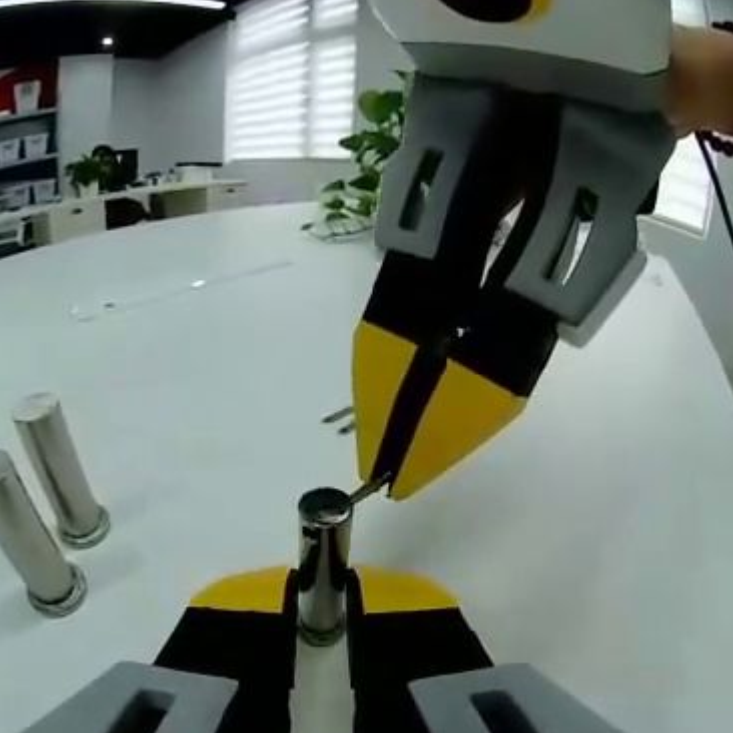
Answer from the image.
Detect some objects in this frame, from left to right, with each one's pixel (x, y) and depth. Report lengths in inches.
white storage box: [17, 197]; 146.0 in
white storage box: [27, 95]; 128.2 in
white storage box: [45, 191]; 155.1 in
green potted plant: [85, 173]; 105.3 in
green potted plant: [349, 203]; 28.6 in

